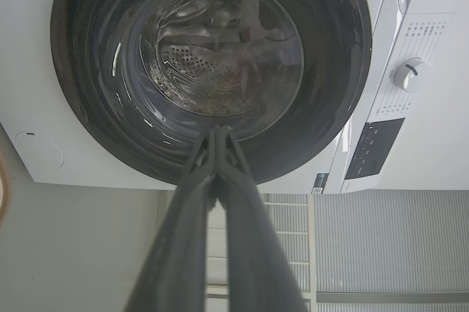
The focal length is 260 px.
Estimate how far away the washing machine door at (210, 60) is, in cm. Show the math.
Physical size ≈ 49.4 cm
Opposite edges: (53, 60), (369, 60)
Size in pixels = 369 - 53 = 316 px
Depth = focal length * physical size / size in pixels = 260 * 49.4 / 316 = 40.6 cm
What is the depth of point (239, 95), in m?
0.519
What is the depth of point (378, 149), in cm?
54.3
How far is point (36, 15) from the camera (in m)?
0.409
